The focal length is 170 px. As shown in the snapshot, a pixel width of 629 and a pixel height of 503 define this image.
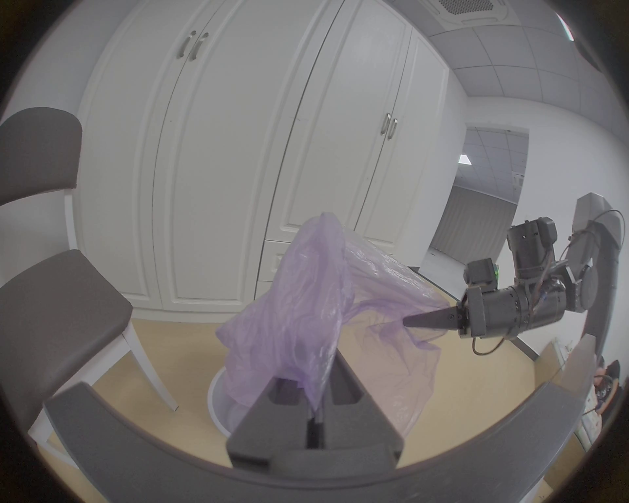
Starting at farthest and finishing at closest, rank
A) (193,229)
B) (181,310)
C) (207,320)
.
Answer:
(207,320)
(181,310)
(193,229)

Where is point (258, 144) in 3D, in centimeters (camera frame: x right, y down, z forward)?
(-17.6, -34.0, 46.7)

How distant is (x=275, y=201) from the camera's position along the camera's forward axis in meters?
0.576

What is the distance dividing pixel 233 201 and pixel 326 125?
421mm

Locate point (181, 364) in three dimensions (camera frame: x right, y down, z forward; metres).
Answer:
(-0.491, 0.421, 0.451)

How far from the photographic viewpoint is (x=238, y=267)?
62.3cm

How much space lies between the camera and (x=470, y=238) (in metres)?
4.583

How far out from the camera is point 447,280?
2.491 metres

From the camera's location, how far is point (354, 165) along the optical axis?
637mm

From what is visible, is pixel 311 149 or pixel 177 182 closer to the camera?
pixel 177 182

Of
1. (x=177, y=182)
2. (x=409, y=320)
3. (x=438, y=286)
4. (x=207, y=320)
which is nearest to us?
(x=409, y=320)

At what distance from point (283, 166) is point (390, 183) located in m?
0.526

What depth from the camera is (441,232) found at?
17.010ft

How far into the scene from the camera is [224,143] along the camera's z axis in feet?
1.393

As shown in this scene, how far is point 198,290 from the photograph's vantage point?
0.588 metres

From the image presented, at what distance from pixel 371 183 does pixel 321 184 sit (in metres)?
0.252

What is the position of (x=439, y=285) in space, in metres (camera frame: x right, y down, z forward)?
(1.786, 0.484, 2.062)

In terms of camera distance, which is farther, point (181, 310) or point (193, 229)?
point (181, 310)

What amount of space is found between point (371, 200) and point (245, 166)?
1.833ft

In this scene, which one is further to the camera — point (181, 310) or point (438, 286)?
point (438, 286)

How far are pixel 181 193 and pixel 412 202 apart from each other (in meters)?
1.089

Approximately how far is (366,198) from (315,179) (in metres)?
0.269

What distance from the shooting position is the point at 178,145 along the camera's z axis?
0.364 meters
